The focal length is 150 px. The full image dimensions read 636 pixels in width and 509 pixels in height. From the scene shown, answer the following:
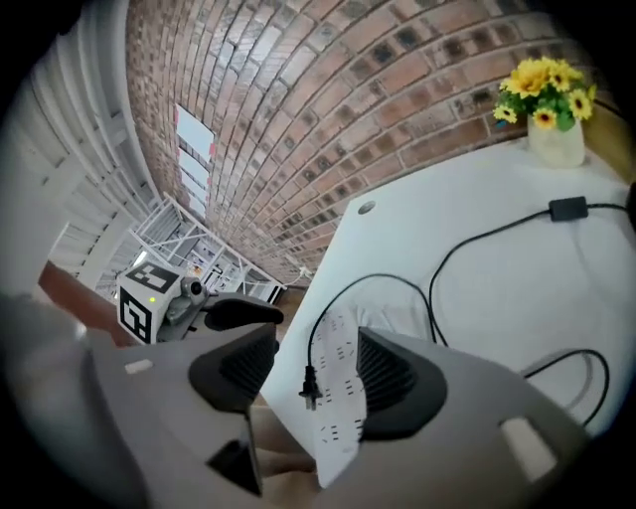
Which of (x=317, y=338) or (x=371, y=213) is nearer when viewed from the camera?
(x=317, y=338)

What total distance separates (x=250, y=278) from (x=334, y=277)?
2.55 m

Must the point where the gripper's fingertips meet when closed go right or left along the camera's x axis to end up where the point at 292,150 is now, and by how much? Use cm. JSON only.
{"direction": "left", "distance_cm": 7.6}

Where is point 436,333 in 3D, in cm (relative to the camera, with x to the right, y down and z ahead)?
(13.1, 8.8, 12.7)

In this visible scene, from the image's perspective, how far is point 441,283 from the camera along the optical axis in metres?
0.16

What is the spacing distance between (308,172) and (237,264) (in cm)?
248.7

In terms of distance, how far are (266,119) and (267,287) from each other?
209.2 centimetres

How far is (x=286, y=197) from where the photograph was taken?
656 mm

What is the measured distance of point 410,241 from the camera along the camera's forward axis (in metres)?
0.23

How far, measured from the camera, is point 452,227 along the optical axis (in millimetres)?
188

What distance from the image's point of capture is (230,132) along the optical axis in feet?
1.50

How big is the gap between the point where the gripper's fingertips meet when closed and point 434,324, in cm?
14.4

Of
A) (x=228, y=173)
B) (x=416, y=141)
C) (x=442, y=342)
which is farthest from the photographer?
(x=228, y=173)

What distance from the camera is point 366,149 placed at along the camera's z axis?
1.179 ft

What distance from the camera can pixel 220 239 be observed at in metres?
1.65

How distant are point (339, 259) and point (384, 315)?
178 mm

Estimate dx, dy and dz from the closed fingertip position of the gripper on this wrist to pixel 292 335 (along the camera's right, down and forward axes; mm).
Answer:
(-44, 120, 184)

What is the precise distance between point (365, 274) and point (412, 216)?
0.15 metres

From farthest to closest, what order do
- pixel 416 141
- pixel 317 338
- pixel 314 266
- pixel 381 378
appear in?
pixel 314 266 > pixel 416 141 > pixel 317 338 > pixel 381 378

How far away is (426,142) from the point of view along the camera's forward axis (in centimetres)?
27.1

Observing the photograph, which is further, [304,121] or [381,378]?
[304,121]

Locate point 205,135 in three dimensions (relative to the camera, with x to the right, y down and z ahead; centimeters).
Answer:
(-52.4, -55.2, 49.7)

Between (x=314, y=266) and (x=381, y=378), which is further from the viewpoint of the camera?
(x=314, y=266)

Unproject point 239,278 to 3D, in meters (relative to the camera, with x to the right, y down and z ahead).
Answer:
(-0.977, 0.327, 1.771)

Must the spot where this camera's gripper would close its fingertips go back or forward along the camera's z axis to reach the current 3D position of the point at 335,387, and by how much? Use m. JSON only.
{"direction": "forward", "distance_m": 0.027}

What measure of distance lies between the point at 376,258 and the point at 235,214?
107.2 cm

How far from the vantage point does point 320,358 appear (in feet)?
0.59
